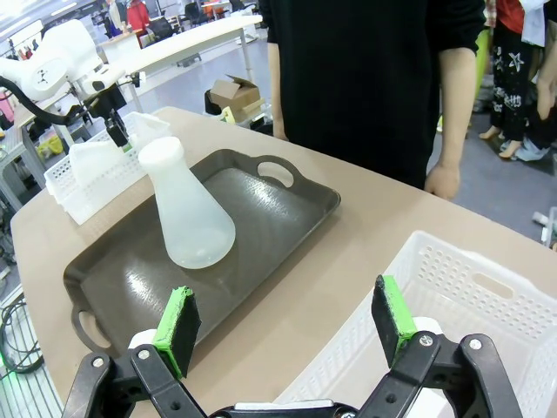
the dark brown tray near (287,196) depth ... 19.7 in.
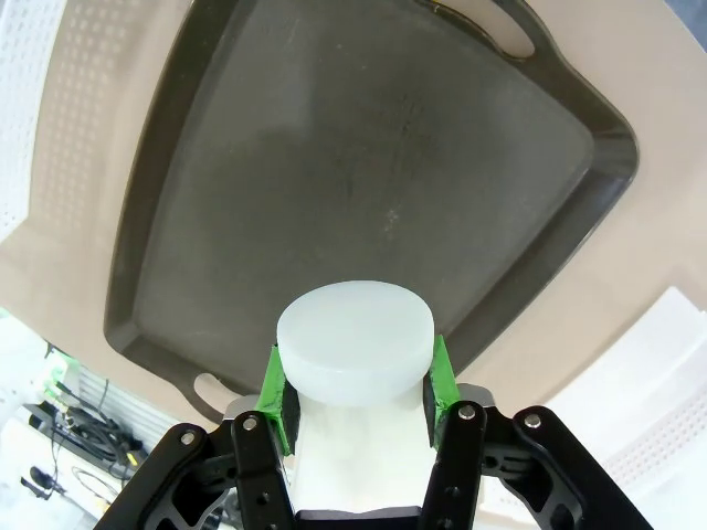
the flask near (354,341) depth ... 4.9 in.
